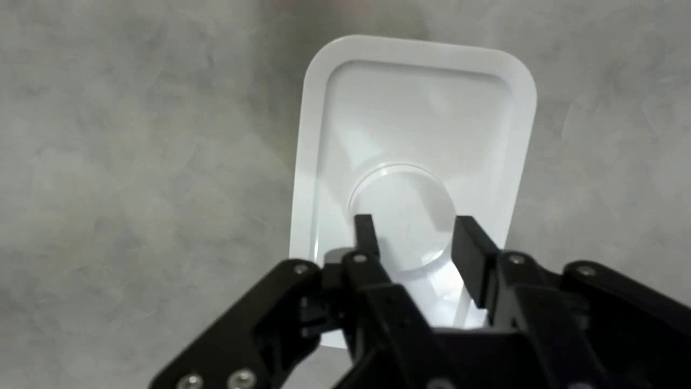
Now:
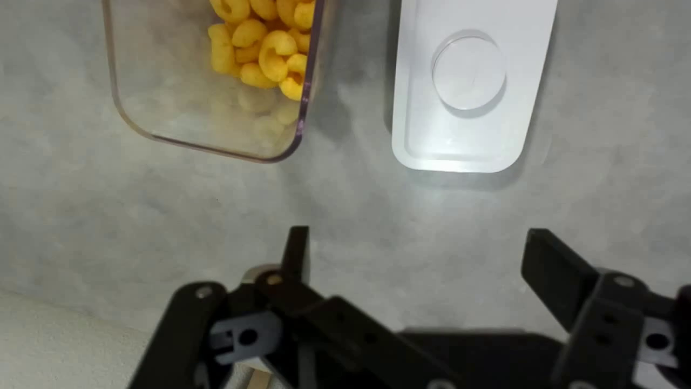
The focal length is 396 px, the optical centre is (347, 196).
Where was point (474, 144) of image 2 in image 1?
hidden
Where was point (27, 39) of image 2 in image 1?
[124, 203]
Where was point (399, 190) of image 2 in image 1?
hidden
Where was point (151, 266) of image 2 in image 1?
out of view
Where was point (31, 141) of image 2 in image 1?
[103, 292]
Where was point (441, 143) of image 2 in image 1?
hidden
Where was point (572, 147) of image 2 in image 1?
hidden
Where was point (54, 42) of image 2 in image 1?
[151, 207]
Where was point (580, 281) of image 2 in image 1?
on the gripper
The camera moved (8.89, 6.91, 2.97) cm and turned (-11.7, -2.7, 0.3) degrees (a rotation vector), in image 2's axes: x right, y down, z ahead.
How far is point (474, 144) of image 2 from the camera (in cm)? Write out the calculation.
In image 1: hidden, so can't triangulate
Estimated depth ≈ 35.4 cm
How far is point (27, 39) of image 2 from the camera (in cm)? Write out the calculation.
In image 1: (124, 203)
Lens distortion: small
With the camera's turn undone = (124, 203) rotated by (11.7, 2.7, -0.3) degrees = (144, 123)
Disparity in x = 144 − 27 = 117 px
Pixels from centre = 144 − 347 = -203 px
Depth = (focal length × move right − pixels from centre × move ahead) ÷ disparity = (396 × 8.89 − (-203) × 2.97) ÷ 117 = (3520.44 − (-602.91)) ÷ 117 = 4123.35 ÷ 117 = 35.2 cm
